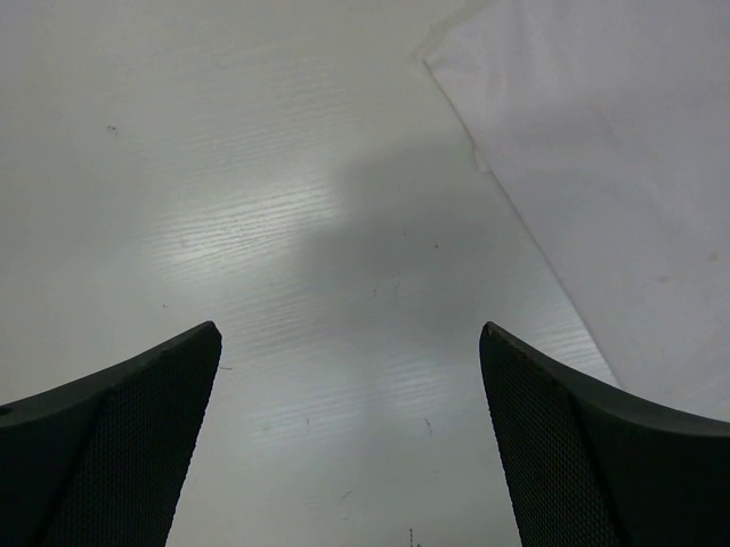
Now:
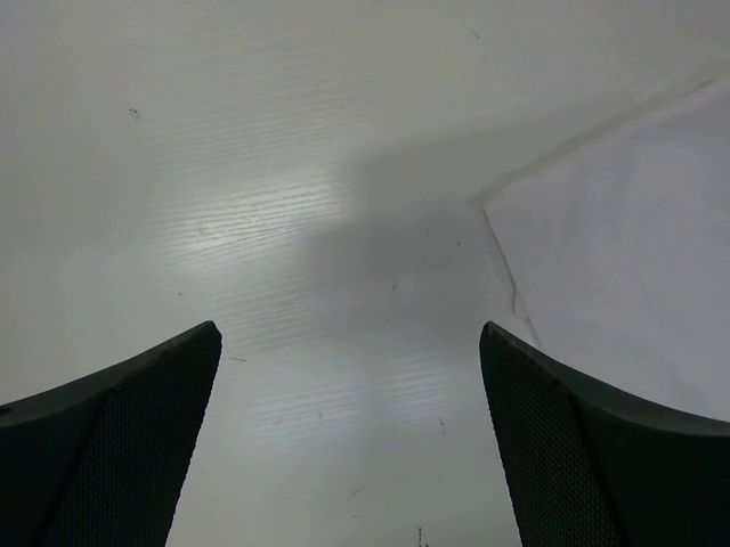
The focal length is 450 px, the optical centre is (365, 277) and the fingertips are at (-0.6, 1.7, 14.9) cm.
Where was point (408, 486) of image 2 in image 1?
[399, 487]
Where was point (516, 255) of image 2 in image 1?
[501, 253]
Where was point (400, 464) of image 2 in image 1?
[390, 466]
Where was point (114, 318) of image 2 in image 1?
[102, 330]
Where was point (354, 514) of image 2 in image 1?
[345, 517]
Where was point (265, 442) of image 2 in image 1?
[255, 449]
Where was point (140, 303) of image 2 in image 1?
[127, 315]
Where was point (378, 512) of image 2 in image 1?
[370, 514]
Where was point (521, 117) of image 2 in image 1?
[497, 117]
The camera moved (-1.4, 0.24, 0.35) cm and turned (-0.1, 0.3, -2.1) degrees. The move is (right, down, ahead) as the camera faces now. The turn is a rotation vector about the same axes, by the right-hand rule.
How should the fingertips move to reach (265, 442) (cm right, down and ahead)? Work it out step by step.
In image 1: (255, 449)
Lens distortion: small
Corrected for the turn = (255, 449) rotated by (0.1, -0.3, 2.1) degrees = (246, 444)
Disparity in x = 246 − 265 = -19 px
Pixels from centre = 246 − 365 = -119 px
Depth = (focal length × move right − pixels from centre × move ahead) / disparity = (450 × (-1.4) − (-119) × 0.35) / (-19) = (-630 − (-41.65)) / (-19) = -588.35 / (-19) = 31.0 cm
Right of the camera = (x − centre x) × depth / focal length = (265 − 365) × 31.0 / 450 = -6.9 cm
Down from the camera = (y − centre y) × depth / focal length = (442 − 277) × 31.0 / 450 = 11.4 cm
Offset = (right, down, depth) − fingertips = (-6.9, 11.4, 31.0) − (-0.6, 1.7, 14.9) = (-6.3, 9.7, 16.1) cm
Would closing now pinch that exact spot? no
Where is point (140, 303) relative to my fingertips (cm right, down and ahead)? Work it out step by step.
In image 1: (127, 315)
Lens distortion: small, but there's too little parallax to triangulate reliably
Estimated depth ≈ 29.5 cm
Right of the camera = (x − centre x) × depth / focal length = (140 − 365) × 29.5 / 450 = -14.8 cm
Down from the camera = (y − centre y) × depth / focal length = (303 − 277) × 29.5 / 450 = 1.7 cm
Offset = (right, down, depth) − fingertips = (-14.8, 1.7, 29.5) − (-0.6, 1.7, 14.9) = (-14.2, 0.0, 14.6) cm
Would closing now pinch that exact spot? no
